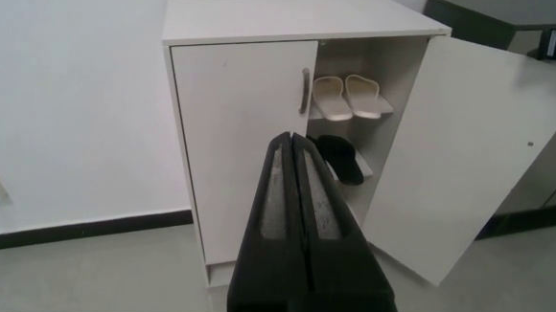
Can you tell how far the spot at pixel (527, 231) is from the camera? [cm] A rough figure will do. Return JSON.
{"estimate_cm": 114}
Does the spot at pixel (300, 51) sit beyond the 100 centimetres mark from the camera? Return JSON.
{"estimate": false}
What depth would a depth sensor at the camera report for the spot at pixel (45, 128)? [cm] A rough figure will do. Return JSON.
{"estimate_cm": 73}
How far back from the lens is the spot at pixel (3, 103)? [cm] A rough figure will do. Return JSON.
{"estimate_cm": 67}
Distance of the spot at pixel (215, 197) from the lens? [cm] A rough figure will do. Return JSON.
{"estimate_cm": 64}
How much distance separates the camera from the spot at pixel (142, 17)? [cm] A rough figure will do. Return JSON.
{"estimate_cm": 63}
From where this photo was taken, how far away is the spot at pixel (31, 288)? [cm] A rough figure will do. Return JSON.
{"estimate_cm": 85}
